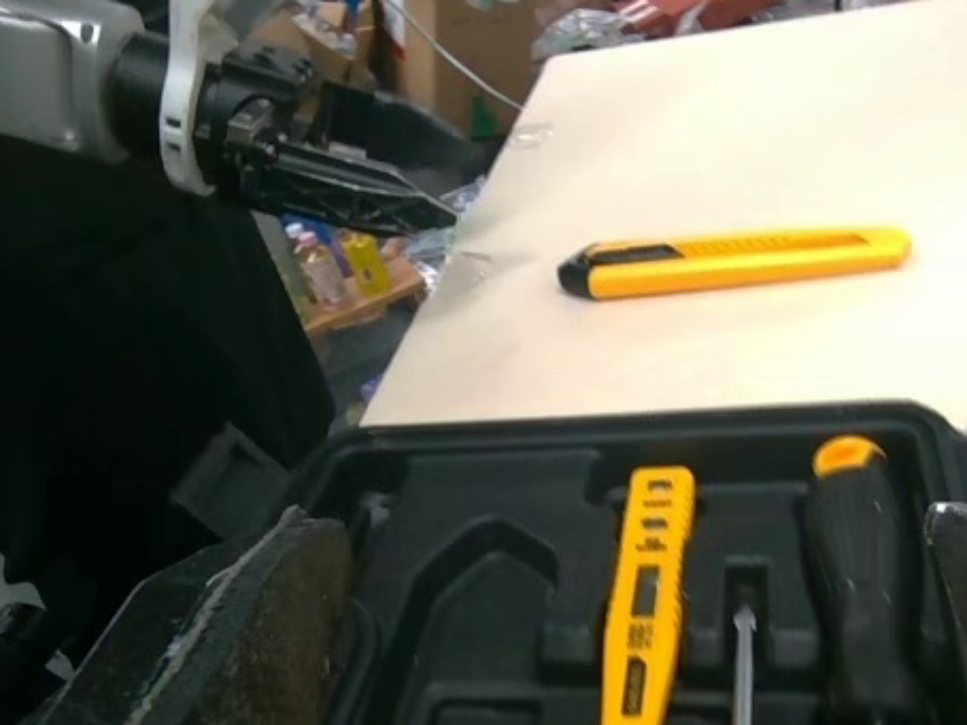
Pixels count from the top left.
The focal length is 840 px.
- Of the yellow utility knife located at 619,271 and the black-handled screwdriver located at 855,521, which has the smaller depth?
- The black-handled screwdriver.
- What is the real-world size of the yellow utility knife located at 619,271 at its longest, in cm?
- Approx. 13.8 centimeters.
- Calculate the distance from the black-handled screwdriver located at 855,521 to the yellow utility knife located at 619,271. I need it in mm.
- Approx. 166 millimeters.
